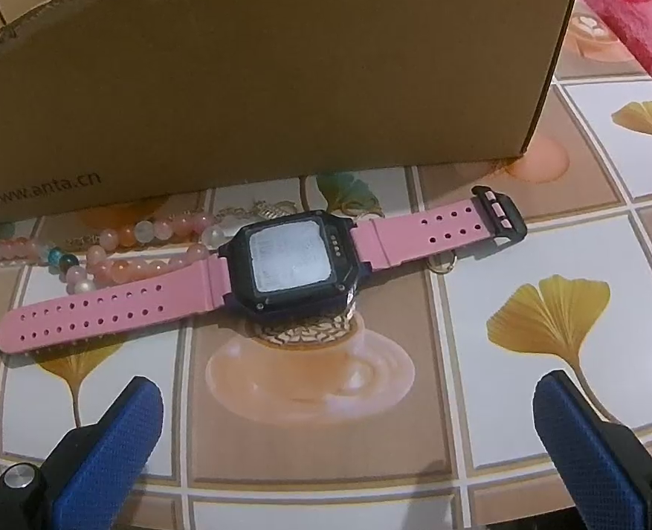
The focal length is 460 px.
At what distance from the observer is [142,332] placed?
17.6 centimetres

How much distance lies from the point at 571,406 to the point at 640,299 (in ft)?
0.360

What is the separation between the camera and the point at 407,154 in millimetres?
209

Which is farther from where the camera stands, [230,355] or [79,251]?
[79,251]

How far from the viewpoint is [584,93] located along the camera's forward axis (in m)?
0.218

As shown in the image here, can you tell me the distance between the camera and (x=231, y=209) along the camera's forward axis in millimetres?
209

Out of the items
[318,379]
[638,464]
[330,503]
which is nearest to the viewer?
[638,464]

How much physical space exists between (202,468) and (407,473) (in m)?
0.071

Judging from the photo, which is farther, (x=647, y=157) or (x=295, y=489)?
(x=647, y=157)

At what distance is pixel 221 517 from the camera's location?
0.450 feet

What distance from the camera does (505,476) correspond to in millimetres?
136

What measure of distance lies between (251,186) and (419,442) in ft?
0.460

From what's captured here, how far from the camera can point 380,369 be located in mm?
162

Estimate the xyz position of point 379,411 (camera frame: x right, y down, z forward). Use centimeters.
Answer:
(1.8, 5.1, 15.3)

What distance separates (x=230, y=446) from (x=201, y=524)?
31 mm

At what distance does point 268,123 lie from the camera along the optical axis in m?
0.192

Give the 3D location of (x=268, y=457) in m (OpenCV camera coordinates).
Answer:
(-0.020, 0.067, 0.148)

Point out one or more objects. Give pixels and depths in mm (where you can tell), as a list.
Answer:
- box [230, 76]
- beads [141, 247]: 200 mm
- watch [290, 265]
